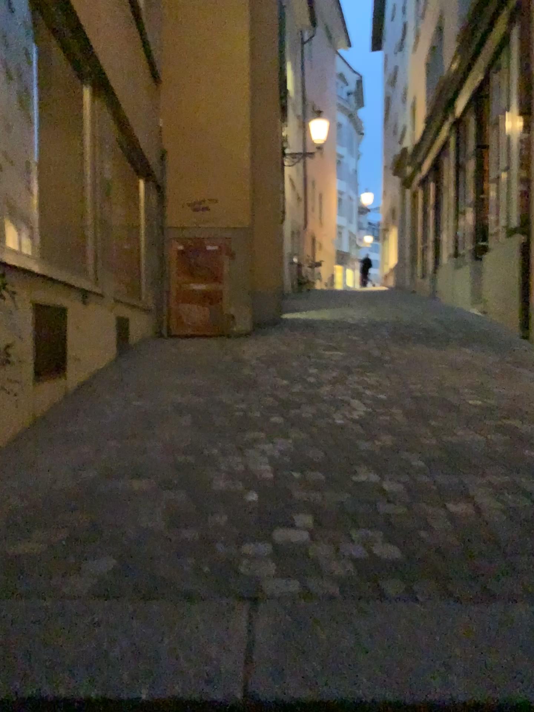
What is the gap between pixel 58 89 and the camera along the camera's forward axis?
4164mm

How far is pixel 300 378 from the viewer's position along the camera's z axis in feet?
15.0

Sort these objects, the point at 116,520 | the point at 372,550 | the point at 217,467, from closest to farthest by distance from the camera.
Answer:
the point at 372,550
the point at 116,520
the point at 217,467

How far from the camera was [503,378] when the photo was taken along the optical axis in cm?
459

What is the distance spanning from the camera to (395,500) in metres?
2.13

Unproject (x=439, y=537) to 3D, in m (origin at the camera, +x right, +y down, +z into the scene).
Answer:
(0.53, 0.58, 1.83)

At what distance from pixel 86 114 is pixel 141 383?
2183mm

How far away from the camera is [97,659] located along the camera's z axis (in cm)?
122

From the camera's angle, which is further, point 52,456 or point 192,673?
point 52,456

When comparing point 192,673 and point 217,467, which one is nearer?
point 192,673

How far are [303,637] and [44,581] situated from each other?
713 mm

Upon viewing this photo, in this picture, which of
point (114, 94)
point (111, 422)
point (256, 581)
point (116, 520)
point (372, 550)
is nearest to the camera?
point (256, 581)

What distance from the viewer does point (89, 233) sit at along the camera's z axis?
4.73 meters

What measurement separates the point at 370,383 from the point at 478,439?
4.86 feet

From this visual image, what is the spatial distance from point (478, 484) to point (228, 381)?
7.91 feet

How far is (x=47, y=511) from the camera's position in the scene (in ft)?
6.64

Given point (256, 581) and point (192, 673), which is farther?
point (256, 581)

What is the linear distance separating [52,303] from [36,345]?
325 millimetres

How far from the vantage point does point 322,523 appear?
194 cm

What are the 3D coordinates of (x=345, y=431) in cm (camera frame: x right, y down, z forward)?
(40, 42, 304)

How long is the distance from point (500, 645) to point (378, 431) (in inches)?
71.2

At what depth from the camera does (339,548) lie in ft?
5.75

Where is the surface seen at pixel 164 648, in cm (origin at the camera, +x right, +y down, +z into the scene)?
(-22, 64, 126)
